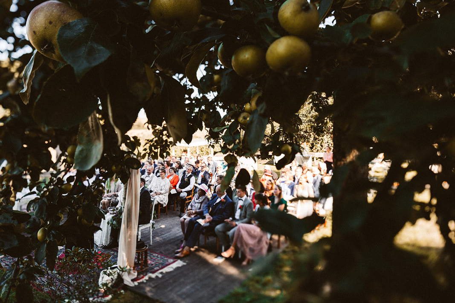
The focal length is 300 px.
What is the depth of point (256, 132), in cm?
132.3
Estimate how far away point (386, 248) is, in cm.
101.5
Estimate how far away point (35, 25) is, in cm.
127.8
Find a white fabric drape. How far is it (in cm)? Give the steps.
Location: (129, 228)
Edges: (126, 284), (134, 169)
Size in pixels = √((134 - 126)² + (284 - 169)²) = 115 px
Real size ≈ 170.2 cm
Distance from the camera = focal length · real size / size in pixels = 300 · 170.2 / 115 = 444.0 cm
